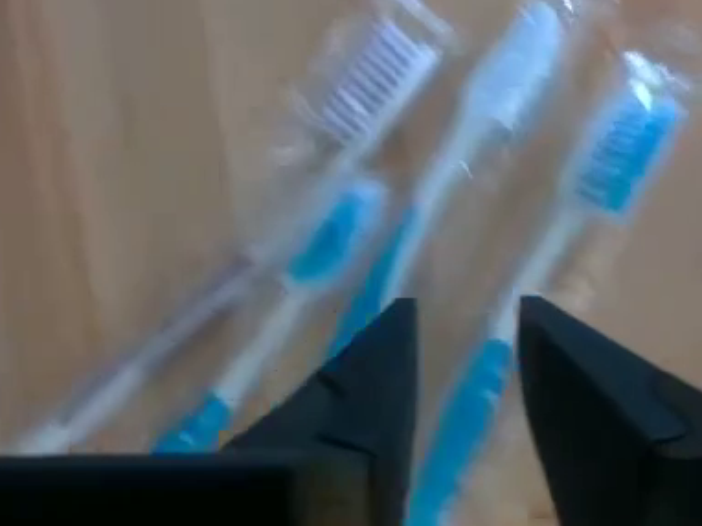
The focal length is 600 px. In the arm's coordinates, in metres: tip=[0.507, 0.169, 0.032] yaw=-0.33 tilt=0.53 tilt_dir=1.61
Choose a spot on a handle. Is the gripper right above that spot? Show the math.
Handle: pixel (467, 416)
Spot straight below the gripper: (494, 322)
Gap right in the image ≈ -0.006 m
Gap up in the image ≈ -0.022 m
Image right, in the arm's axes = (cos(yaw), sin(yaw)) = (cos(-0.33), sin(-0.33)) = (0.946, -0.324)
Image up, in the arm's axes = (-sin(yaw), cos(yaw)) = (0.324, 0.946)
Move = gap right × image right + gap up × image up = -0.006 × (0.946, -0.324) + (-0.022) × (0.324, 0.946) = (-0.013, -0.019) m
Target = tip + move = (0.507, 0.169) + (-0.013, -0.019) = (0.494, 0.150) m
Length of the move = √((-0.013)² + (-0.019)²) = 0.023 m
Lined up (within 0.02 m)? 0.023 ≥ 0.02, so no
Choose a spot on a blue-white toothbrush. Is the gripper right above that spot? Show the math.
Blue-white toothbrush: pixel (511, 78)
Spot straight below the gripper: (494, 322)
Gap right in the image ≈ 0.006 m
Gap up in the image ≈ 0.058 m
Image right, in the arm's axes = (cos(yaw), sin(yaw)) = (cos(-0.33), sin(-0.33)) = (0.946, -0.324)
Image up, in the arm's axes = (-sin(yaw), cos(yaw)) = (0.324, 0.946)
Move = gap right × image right + gap up × image up = 0.006 × (0.946, -0.324) + 0.058 × (0.324, 0.946) = (0.024, 0.053) m
Target = tip + move = (0.507, 0.169) + (0.024, 0.053) = (0.531, 0.222) m
Length of the move = √(0.024² + 0.053²) = 0.058 m
Lined up (within 0.02 m)? 0.058 ≥ 0.02, so no
